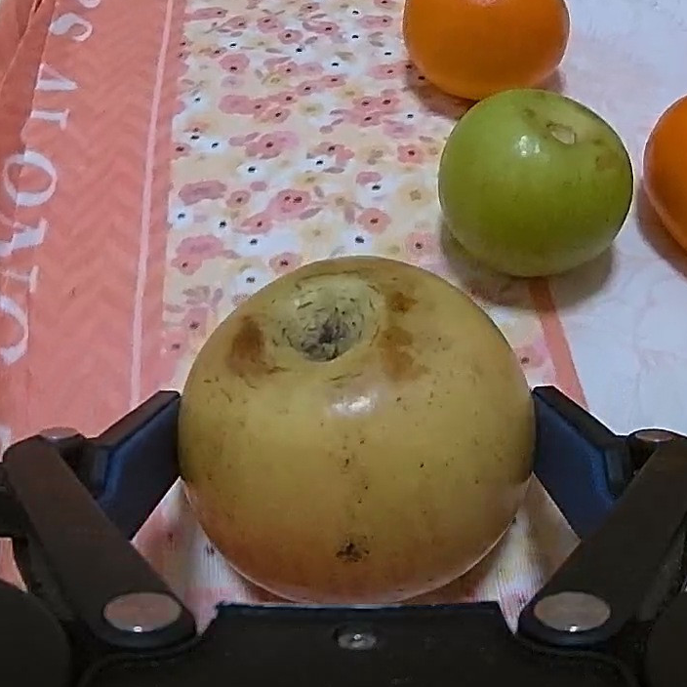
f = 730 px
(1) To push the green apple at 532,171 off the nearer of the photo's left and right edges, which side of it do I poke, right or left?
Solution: left
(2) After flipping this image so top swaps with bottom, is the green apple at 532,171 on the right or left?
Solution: right
